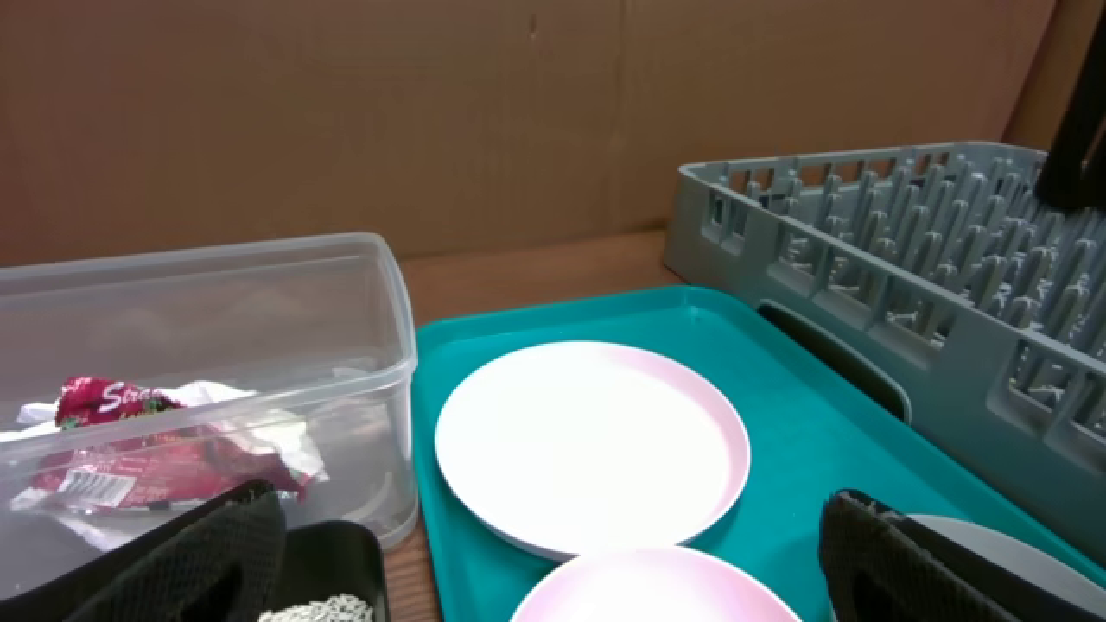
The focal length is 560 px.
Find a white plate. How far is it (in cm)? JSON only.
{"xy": [593, 439], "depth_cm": 35.8}
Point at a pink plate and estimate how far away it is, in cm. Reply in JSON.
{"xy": [666, 584], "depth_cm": 23.3}
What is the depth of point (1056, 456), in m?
0.292
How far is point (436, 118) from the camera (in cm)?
55.2
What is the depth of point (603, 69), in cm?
58.7
